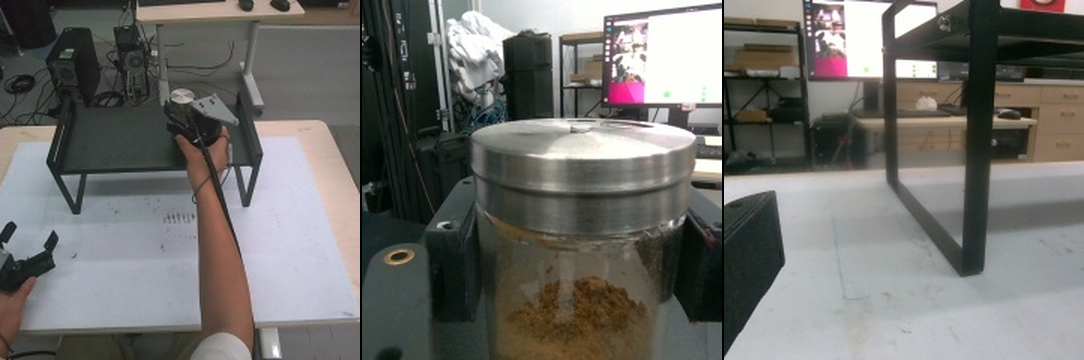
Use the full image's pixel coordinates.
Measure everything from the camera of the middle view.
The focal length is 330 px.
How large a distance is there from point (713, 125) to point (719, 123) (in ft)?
0.321

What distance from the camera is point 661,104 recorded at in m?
1.272

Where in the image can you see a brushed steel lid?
(581,158)

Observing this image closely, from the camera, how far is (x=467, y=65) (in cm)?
250.3

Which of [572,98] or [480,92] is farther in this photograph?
[572,98]

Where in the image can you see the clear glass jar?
(574, 299)

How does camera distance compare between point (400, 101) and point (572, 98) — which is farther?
point (572, 98)

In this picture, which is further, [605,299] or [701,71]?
[701,71]

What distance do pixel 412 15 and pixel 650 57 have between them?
1.539m

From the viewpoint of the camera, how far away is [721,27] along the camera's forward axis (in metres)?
1.125

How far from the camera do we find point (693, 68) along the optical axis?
1195mm

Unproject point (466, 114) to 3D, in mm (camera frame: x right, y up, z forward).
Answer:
(-590, 509, 2534)

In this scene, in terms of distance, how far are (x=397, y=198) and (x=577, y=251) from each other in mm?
1313

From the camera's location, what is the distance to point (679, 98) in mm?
1238

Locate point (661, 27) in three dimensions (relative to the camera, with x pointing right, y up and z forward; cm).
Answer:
(44.5, 56.8, 121.2)

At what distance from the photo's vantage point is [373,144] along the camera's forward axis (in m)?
1.837

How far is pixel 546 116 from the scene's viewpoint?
234.7 cm

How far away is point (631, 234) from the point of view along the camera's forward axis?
0.063 m

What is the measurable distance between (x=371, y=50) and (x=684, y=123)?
121.4cm
